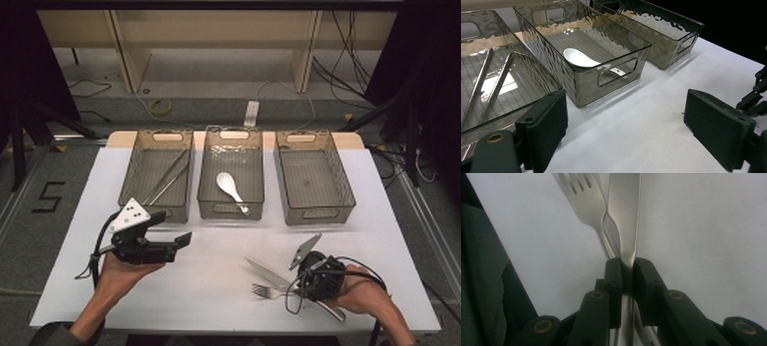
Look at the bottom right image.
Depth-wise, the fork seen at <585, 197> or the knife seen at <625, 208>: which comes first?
the knife
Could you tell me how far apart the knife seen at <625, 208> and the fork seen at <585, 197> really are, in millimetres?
42mm
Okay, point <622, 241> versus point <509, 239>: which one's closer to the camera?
point <622, 241>
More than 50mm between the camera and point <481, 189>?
yes
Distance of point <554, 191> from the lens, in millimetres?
120mm
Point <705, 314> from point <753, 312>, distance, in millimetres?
34mm
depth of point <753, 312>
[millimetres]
115mm
